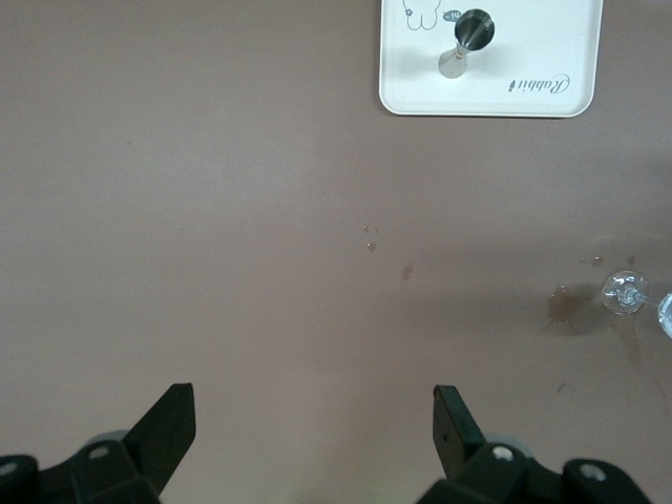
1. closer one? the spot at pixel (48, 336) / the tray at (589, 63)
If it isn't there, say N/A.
The tray at (589, 63), it seems.
